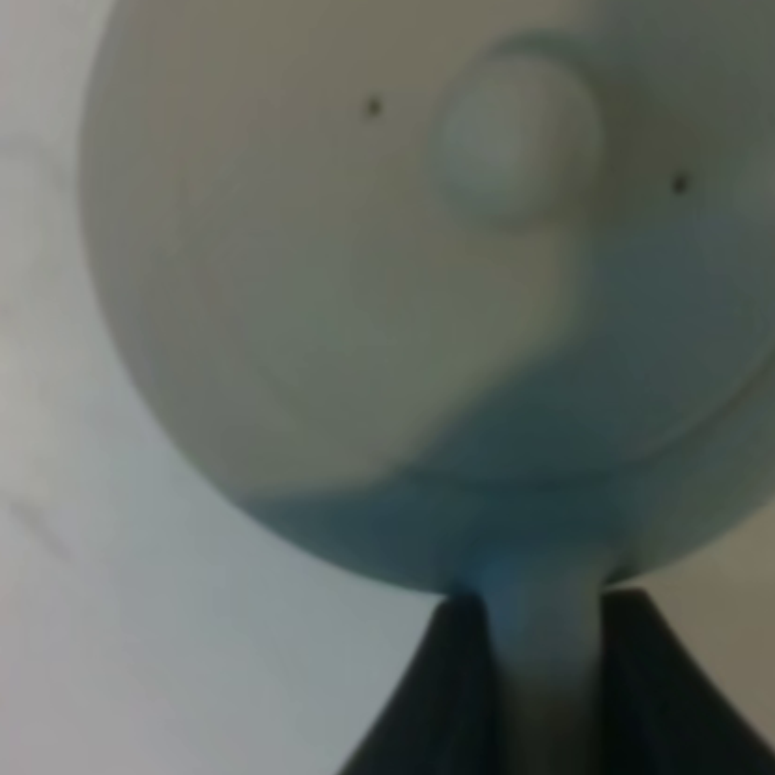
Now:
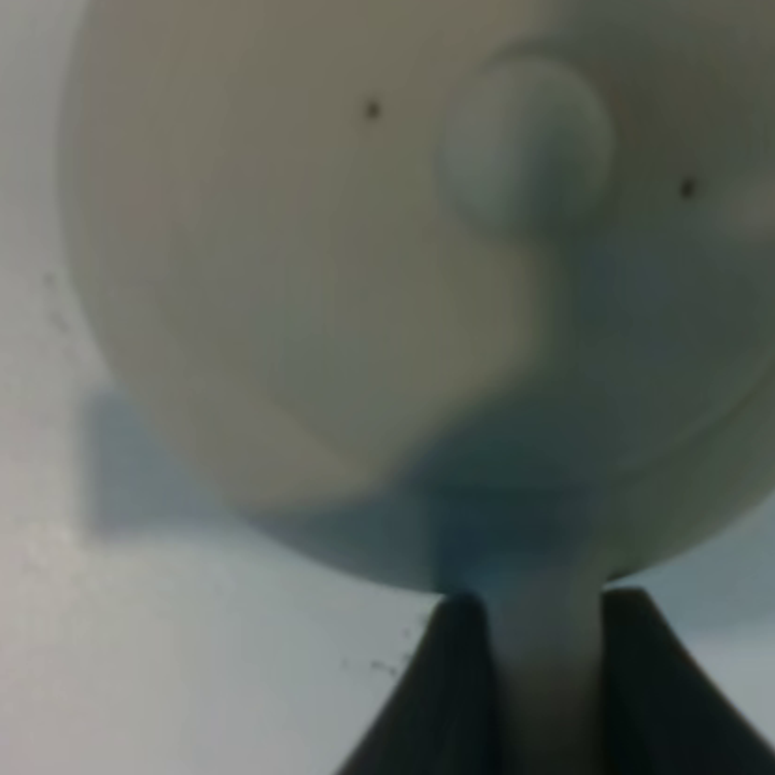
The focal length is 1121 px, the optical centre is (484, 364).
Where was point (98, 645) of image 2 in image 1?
[339, 717]
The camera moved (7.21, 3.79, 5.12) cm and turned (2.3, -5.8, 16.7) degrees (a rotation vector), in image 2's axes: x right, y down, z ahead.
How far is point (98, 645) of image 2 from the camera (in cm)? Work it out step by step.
Match in image 1: (339, 717)
Lens distortion: small
With the camera's turn undone = (339, 717) rotated by (-2.3, 5.8, -16.7) degrees = (565, 776)
Disparity in x = 565 − 98 = 467 px
Pixels from centre = 565 − 484 = 81 px
Depth = (focal length × move right − pixels from centre × move ahead) ÷ disparity = (1121 × 7.21 − 81 × 5.12) ÷ 467 = (8082.41 − 414.72) ÷ 467 = 7667.69 ÷ 467 = 16.4 cm
